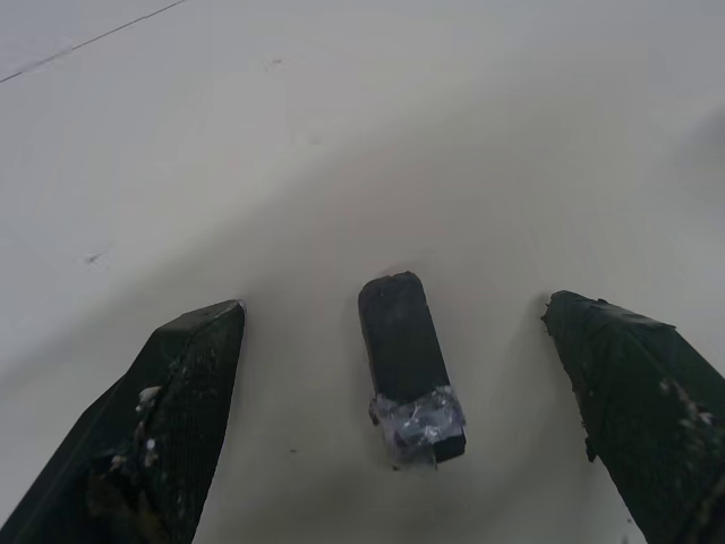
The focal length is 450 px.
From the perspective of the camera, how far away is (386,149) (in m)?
0.121

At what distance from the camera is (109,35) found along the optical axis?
13.9 cm

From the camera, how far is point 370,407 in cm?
9.2

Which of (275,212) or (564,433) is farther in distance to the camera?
(275,212)

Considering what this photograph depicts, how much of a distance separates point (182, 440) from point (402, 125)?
96 millimetres

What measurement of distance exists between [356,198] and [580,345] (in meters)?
0.063

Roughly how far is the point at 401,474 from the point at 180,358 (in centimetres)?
5.1

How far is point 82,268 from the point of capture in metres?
0.110

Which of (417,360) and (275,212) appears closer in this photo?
(417,360)

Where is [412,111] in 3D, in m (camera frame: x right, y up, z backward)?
(0.015, 0.046, -0.125)

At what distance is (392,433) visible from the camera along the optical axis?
8.2 cm

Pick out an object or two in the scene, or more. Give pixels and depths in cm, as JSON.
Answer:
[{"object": "small black block", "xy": [410, 362], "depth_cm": 8.8}]

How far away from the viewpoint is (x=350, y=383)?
0.098 metres

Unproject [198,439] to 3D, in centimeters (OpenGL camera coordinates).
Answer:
(-2.6, -2.7, -7.2)

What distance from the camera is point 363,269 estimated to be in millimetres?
109

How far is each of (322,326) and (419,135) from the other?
0.060 m

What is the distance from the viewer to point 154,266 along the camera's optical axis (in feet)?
0.359
